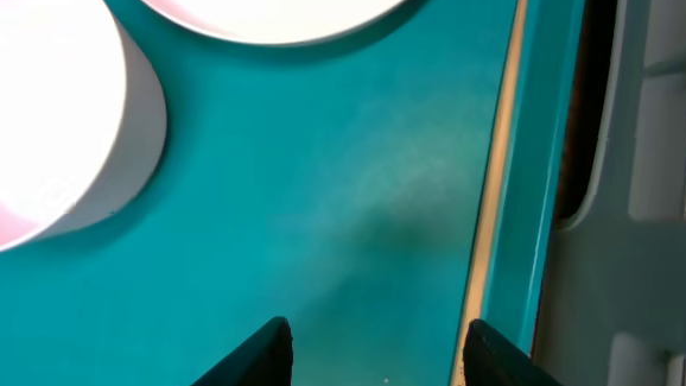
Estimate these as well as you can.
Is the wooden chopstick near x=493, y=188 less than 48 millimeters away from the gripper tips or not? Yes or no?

No.

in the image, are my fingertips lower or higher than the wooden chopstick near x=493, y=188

Lower.

